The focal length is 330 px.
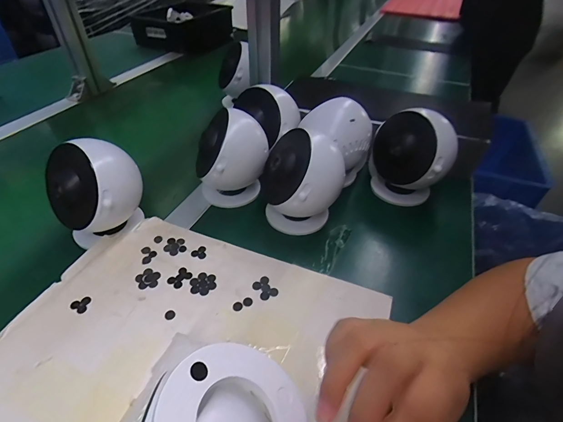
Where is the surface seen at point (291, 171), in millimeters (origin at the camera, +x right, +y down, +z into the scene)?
(12, -46, 382)

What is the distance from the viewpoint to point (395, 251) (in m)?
0.45

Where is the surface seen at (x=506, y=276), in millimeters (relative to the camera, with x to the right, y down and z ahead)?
(218, 63, 316)

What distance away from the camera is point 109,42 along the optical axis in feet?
4.04

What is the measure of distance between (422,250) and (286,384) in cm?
30.9

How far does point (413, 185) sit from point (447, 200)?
2.36 inches

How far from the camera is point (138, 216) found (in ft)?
1.46

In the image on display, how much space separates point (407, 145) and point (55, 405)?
1.525 ft

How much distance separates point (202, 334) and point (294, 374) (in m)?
0.10

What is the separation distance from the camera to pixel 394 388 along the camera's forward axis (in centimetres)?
16.1

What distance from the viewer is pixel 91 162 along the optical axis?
1.145 feet

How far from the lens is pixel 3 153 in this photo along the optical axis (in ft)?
3.40

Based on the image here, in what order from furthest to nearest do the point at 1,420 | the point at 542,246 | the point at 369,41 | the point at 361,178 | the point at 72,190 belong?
the point at 369,41, the point at 542,246, the point at 361,178, the point at 72,190, the point at 1,420

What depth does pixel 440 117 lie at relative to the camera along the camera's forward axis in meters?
0.42

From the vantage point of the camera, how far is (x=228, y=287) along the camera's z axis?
0.36 meters

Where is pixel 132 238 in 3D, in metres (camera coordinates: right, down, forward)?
(-0.187, 0.034, 0.409)

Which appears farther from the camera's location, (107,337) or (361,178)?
(361,178)

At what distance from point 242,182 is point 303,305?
0.18 meters

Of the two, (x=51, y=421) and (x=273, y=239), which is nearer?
(x=51, y=421)

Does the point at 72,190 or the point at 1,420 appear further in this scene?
the point at 72,190

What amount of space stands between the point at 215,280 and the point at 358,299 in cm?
16.1

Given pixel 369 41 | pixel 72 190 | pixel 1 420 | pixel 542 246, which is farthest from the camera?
pixel 369 41

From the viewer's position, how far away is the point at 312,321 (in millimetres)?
338
